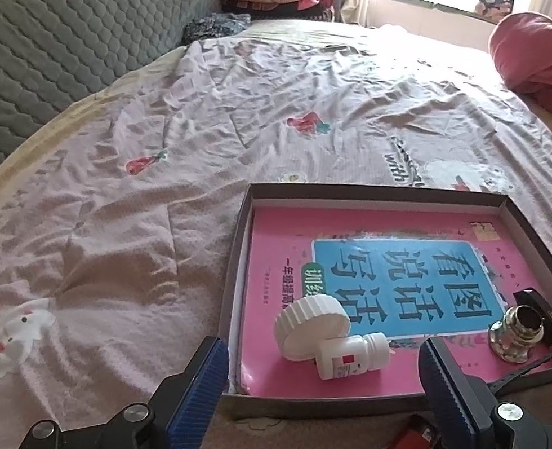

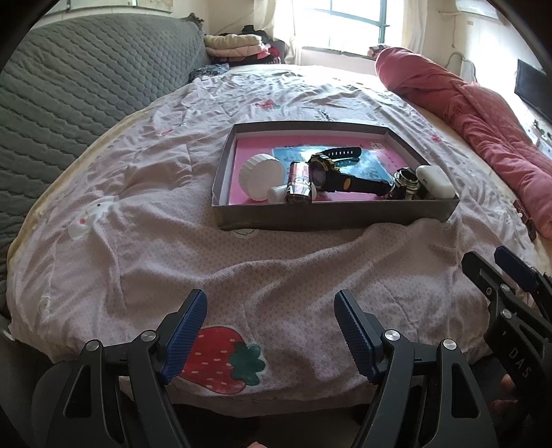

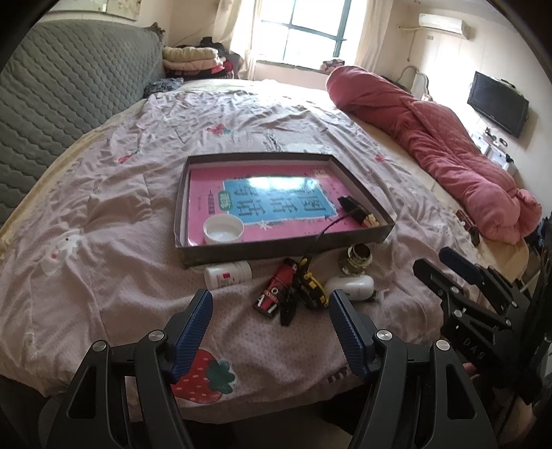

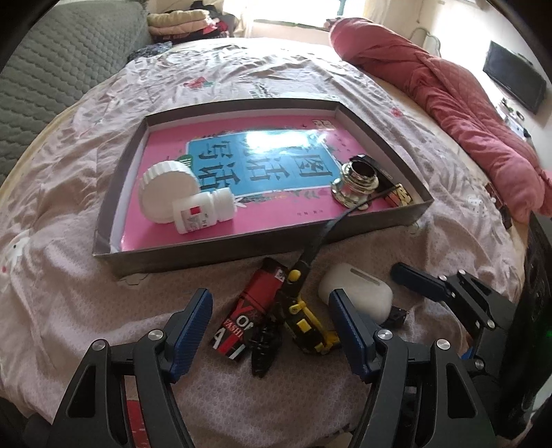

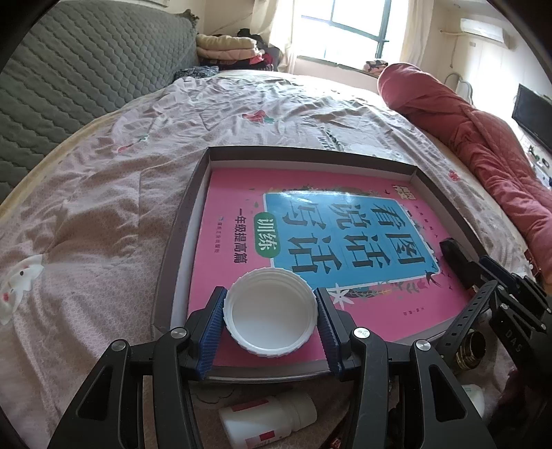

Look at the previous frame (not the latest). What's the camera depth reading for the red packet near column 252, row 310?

Maybe 13.5 centimeters.

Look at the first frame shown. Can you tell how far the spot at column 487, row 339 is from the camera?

The spot at column 487, row 339 sits about 23.3 centimeters away.

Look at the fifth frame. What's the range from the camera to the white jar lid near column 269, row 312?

It's about 10.7 centimeters away.

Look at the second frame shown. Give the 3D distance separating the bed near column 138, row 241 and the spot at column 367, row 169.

Approximately 31.6 centimeters.

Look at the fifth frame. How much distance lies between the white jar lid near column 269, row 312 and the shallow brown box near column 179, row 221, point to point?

Around 9.3 centimeters, point to point.

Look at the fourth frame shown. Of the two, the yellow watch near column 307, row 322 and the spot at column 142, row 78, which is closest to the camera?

The yellow watch near column 307, row 322, it seems.

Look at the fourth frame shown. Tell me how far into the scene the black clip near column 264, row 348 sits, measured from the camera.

The depth is 11.5 centimeters.

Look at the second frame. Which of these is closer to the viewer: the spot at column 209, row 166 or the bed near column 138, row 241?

The bed near column 138, row 241, I think.

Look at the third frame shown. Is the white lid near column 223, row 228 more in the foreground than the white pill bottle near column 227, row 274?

No

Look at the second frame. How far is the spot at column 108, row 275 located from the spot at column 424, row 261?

33.3 centimeters or so.

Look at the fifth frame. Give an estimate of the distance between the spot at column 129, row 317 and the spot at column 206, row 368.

8.7 centimeters or so.

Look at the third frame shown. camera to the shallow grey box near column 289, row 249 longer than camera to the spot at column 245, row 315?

Yes

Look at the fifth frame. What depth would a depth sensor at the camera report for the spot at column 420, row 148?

It's about 44.5 centimeters away.

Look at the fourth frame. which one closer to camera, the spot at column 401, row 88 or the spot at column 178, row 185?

The spot at column 178, row 185 sits closer.

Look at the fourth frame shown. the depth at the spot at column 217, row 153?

22.2 centimeters.

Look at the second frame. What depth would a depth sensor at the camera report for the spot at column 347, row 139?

Looks like 34.8 centimeters.

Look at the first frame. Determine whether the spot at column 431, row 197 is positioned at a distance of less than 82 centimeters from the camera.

Yes

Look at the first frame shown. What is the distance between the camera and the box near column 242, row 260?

The box near column 242, row 260 sits about 30.2 centimeters away.

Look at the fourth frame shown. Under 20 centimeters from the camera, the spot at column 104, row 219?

Yes

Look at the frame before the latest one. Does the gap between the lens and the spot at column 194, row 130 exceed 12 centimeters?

Yes

